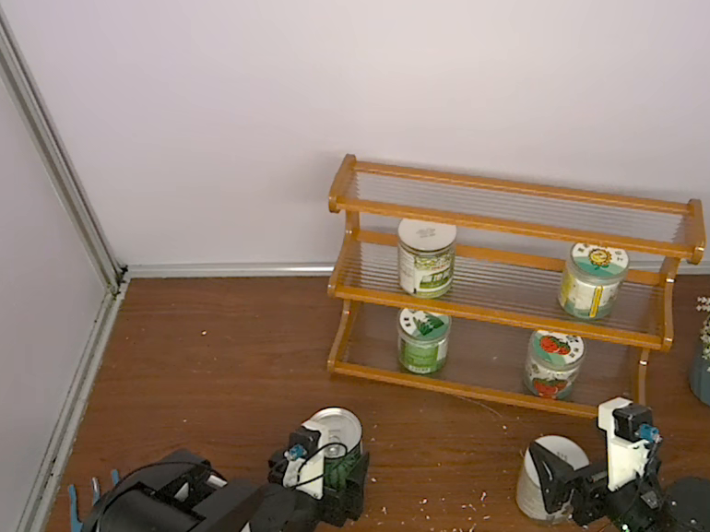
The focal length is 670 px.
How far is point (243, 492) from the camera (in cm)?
58.0
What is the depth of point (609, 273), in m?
0.903
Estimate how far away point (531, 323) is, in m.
0.949
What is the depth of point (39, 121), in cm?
99.6
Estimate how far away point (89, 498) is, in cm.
95.4
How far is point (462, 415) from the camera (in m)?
1.038
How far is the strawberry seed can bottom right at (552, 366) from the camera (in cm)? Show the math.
Opposite edges: (545, 400), (560, 333)
Real size ≈ 10.7 cm
Apparent size = sqrt((560 - 545)^2 + (400 - 333)^2) = 69 px
Distance from the camera = focal length * real size / apparent size = 670 * 10.7 / 69 = 103.9 cm
